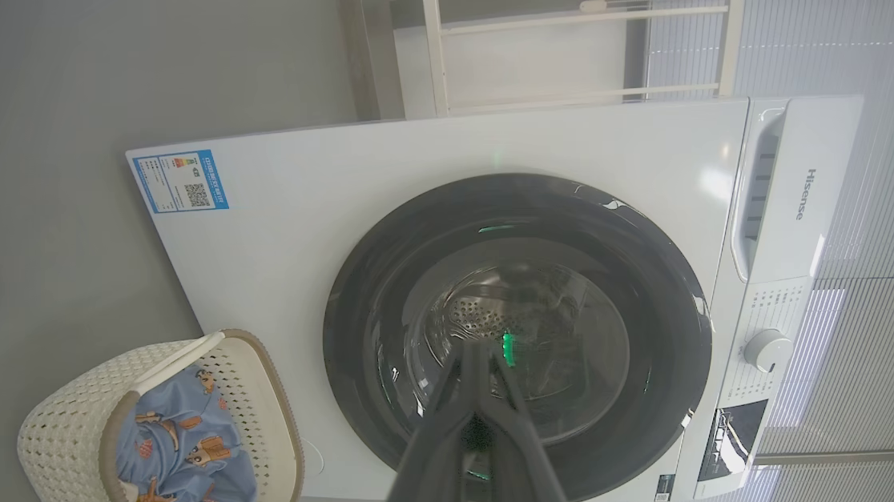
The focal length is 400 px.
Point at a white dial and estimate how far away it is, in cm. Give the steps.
Location: (767, 350)
Edges: (757, 368), (780, 332)
Apparent span = √((780 - 757)² + (368 - 332)²) = 43 px
Real span ≈ 5.0 cm
Depth = focal length × real span / apparent span = 400 × 5.0 / 43 = 46.5 cm
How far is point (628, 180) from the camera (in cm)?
39.6
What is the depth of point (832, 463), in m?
1.449
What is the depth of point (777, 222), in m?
0.407
